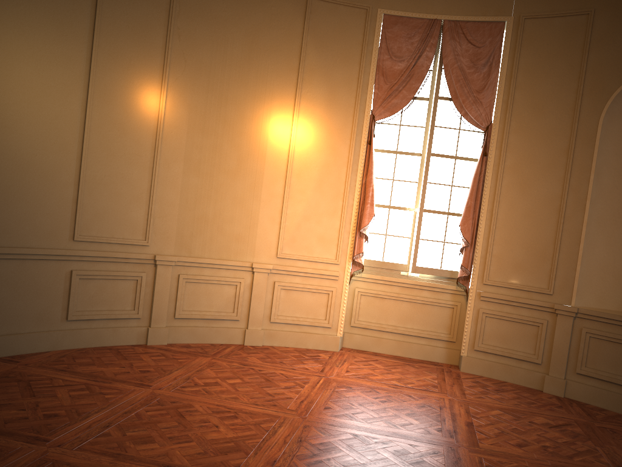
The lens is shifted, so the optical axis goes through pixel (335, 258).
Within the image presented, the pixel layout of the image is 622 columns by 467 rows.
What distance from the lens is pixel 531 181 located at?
5525 mm

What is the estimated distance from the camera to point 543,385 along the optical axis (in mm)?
5391

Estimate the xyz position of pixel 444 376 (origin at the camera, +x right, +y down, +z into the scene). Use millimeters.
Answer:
(1111, 1204, 5488)

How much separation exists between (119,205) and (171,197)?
509 mm

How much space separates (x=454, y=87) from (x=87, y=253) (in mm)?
4040

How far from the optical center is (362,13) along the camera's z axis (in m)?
5.82

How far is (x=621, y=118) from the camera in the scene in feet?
17.3

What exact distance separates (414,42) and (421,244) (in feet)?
7.22

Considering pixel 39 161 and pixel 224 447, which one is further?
pixel 39 161

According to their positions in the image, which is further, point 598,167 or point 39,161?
point 598,167

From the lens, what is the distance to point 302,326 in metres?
5.97

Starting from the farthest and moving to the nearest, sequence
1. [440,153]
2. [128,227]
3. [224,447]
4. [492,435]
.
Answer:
[440,153] > [128,227] > [492,435] > [224,447]

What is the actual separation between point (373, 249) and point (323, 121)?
60.2 inches

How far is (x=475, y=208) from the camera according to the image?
5.71 metres

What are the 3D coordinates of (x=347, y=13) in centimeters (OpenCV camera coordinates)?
(12, -264, 579)

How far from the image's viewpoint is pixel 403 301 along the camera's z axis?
6166mm

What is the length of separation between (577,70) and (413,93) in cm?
164

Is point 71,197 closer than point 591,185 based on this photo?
Yes

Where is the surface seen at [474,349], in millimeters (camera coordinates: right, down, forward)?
(1479, 968, 5738)

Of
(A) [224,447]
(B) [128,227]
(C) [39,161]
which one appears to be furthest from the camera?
(B) [128,227]

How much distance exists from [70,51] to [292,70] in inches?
85.0

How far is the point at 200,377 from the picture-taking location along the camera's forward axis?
4442 mm

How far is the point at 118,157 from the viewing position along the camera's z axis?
493 cm
